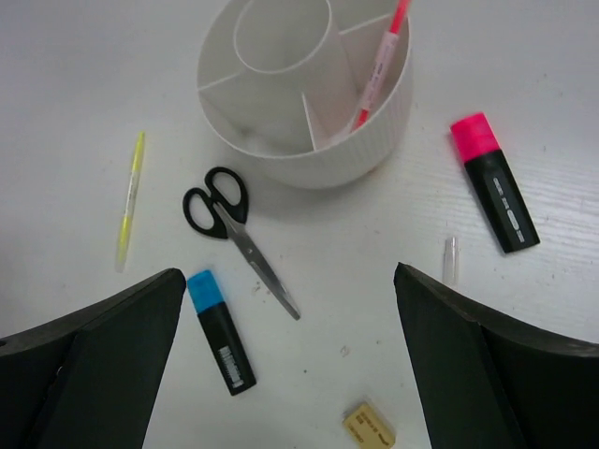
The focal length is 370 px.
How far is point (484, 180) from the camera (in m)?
0.265
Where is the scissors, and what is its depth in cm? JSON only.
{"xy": [231, 231], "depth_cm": 33.0}
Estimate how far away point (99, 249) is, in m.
0.378
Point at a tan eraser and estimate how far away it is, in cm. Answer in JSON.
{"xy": [367, 427], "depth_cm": 25.9}
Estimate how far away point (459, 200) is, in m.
0.281
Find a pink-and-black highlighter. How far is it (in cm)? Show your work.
Pixel: (495, 183)
Opposite edges: (465, 118), (523, 249)
Apparent span = √((523 - 465)² + (249 - 118)²) = 143 px
Physical span ≈ 10.4 cm
Depth = focal length · physical span / apparent span = 370 · 10.4 / 143 = 26.9 cm
